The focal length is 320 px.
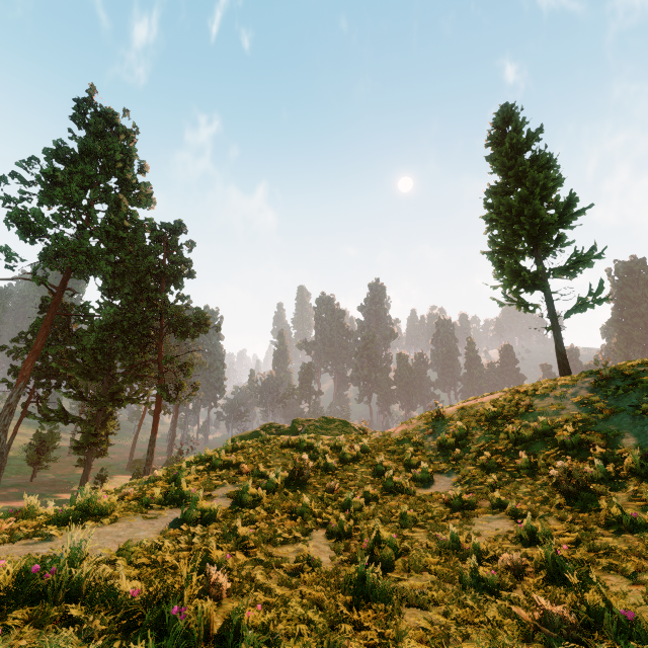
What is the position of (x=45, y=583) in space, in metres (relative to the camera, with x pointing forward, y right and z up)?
(2.72, -2.35, -2.18)

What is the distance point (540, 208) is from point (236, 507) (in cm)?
1801

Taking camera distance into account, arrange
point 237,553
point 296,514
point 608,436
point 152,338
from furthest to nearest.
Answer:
point 152,338 → point 608,436 → point 296,514 → point 237,553

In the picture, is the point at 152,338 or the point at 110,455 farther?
the point at 110,455

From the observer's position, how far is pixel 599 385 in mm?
11281

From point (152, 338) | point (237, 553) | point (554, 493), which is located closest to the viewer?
point (237, 553)

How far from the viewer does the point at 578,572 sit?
4.04m

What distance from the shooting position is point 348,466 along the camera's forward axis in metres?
10.7

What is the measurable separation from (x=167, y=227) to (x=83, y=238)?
8079mm

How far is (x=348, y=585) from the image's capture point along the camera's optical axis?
12.5 feet

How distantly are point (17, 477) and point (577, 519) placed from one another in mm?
71303

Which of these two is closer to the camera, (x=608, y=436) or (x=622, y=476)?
(x=622, y=476)

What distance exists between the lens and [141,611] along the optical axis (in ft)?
9.03

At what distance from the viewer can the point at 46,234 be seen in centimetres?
2905

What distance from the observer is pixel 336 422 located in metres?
19.4

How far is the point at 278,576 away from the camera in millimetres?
3957

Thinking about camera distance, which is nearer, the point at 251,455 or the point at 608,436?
the point at 608,436

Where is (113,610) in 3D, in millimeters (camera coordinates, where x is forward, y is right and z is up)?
(2648, -1717, -2338)

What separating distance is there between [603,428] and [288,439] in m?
10.1

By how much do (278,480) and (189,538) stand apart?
3.77 meters

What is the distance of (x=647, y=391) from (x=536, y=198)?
419 inches

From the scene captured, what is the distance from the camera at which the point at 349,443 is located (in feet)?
44.8

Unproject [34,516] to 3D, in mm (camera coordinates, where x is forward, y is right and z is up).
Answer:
(6004, -5357, -3574)
